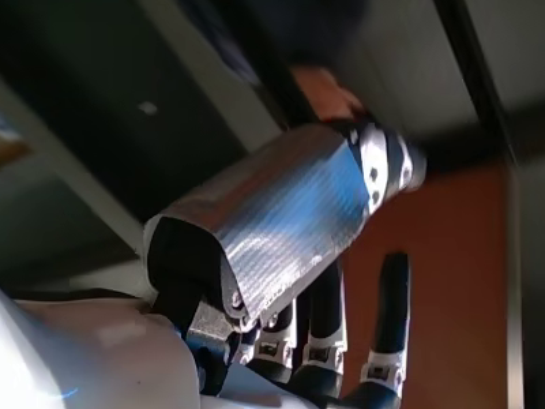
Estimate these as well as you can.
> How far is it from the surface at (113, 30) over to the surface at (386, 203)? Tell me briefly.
Around 6.6 ft.
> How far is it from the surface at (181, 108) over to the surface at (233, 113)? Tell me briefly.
Around 1.0 ft.
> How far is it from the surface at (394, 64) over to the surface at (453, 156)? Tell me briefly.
Around 6.0 ft.
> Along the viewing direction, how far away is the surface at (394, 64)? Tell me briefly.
Maybe 8.4 ft.
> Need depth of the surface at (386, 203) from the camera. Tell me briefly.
3.0 ft.
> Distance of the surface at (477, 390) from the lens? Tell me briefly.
Roughly 1.8 ft from the viewpoint.
